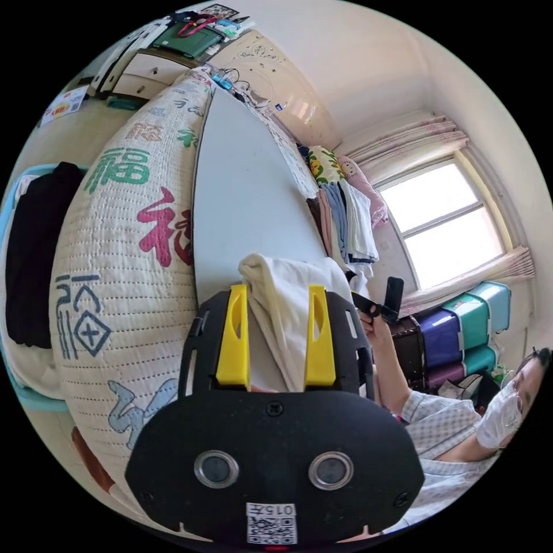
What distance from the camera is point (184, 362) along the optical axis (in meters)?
0.06

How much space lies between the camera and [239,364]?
2.59 inches

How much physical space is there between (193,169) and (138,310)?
0.22 metres

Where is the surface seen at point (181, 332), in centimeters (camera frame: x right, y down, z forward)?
(-8.4, 4.4, 12.1)

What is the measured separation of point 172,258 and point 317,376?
156mm

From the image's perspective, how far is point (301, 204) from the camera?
51.2 centimetres

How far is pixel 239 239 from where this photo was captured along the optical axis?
20.4 cm

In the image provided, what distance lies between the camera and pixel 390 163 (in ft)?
4.07

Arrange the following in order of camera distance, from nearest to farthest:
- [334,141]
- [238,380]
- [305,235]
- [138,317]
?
[238,380] → [138,317] → [305,235] → [334,141]

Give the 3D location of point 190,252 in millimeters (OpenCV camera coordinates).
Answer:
(-94, -31, 155)

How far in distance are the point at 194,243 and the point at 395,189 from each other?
2319 millimetres

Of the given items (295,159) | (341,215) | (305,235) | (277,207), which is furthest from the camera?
(295,159)

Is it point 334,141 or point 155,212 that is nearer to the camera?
point 155,212

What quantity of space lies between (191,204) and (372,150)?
2186 millimetres

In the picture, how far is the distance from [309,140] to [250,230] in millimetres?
2114

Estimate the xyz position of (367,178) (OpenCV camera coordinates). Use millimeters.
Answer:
(1002, -1168, 1446)

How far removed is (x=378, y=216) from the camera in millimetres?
1195

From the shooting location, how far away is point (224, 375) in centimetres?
6.1

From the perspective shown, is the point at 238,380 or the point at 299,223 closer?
the point at 238,380

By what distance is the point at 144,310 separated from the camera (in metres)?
0.10

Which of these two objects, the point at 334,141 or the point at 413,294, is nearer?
the point at 413,294

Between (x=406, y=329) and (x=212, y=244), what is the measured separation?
51.24 inches

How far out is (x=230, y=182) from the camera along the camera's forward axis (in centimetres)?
23.1
